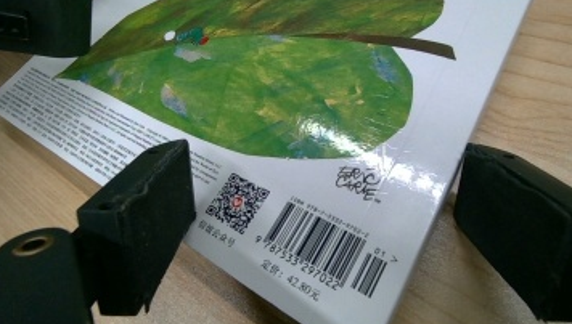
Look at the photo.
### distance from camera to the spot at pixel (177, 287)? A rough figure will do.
11cm

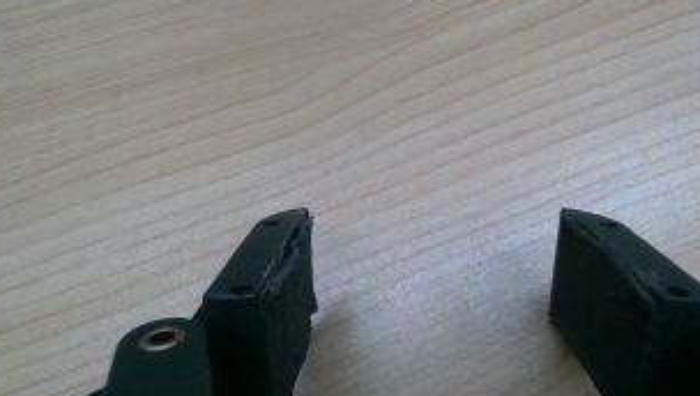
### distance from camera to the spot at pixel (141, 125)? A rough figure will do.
16cm

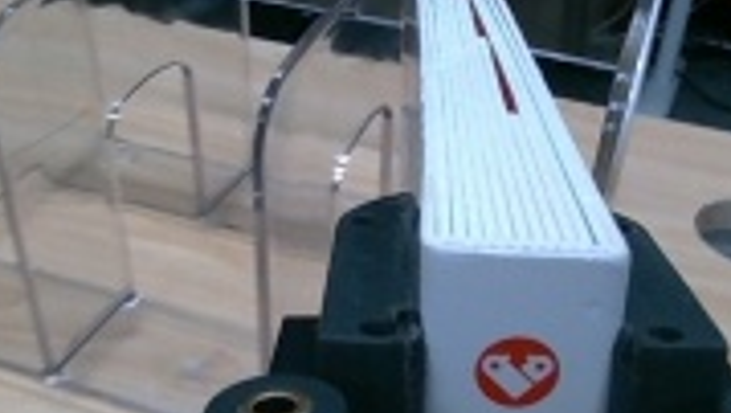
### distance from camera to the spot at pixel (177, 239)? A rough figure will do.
37cm

